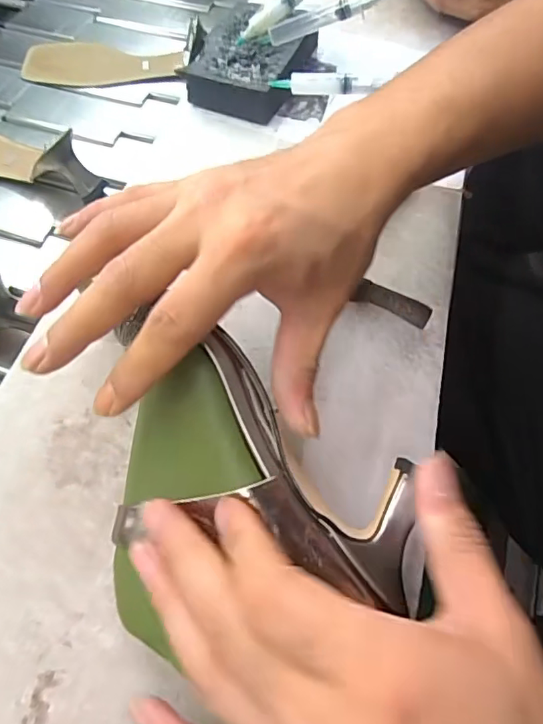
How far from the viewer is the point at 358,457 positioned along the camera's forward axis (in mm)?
309

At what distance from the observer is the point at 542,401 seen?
1.666ft

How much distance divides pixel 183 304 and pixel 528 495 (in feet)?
1.373

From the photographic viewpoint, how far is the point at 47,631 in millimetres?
270

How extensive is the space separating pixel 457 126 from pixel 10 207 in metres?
0.386

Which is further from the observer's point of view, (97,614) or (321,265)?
(97,614)

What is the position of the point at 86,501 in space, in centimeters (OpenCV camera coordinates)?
(-9.6, 6.7, 29.4)

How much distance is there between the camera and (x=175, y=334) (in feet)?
0.675

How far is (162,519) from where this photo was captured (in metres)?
0.229

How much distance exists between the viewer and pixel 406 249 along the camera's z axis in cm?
36.2

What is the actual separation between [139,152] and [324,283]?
1.116 feet

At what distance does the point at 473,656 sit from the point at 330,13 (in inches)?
16.95

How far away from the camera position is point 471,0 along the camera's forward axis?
0.436m

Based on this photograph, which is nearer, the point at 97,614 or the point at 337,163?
the point at 337,163

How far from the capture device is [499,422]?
20.44 inches

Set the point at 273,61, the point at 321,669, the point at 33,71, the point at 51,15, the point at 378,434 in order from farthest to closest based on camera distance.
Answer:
the point at 51,15, the point at 33,71, the point at 273,61, the point at 378,434, the point at 321,669

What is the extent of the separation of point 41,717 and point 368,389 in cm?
21.5

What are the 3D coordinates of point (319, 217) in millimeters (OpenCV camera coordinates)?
(21, -62, 213)

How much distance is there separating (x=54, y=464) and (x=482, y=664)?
0.219 m

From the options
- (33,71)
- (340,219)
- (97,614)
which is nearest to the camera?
(340,219)

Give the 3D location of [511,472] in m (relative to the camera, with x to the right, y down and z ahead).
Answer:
(0.219, 0.093, 0.509)

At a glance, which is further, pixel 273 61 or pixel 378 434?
pixel 273 61

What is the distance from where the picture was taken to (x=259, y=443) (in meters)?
0.242
